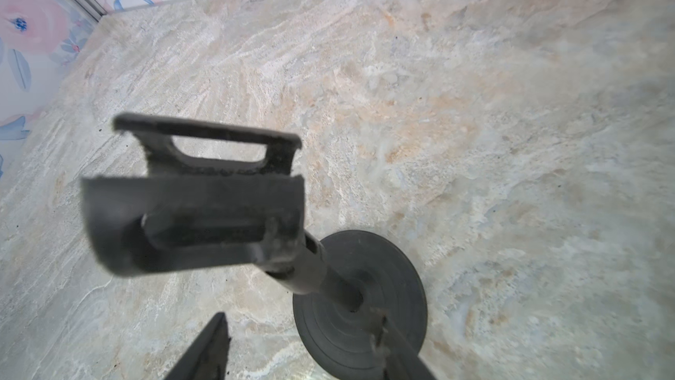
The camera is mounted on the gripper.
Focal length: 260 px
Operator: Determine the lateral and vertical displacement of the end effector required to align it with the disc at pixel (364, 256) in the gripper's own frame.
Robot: 5.6 cm right and 8.5 cm down
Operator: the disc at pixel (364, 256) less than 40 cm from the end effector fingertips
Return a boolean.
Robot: true
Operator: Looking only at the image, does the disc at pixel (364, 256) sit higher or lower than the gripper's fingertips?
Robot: higher
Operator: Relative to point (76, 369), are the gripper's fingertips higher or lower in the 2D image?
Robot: higher
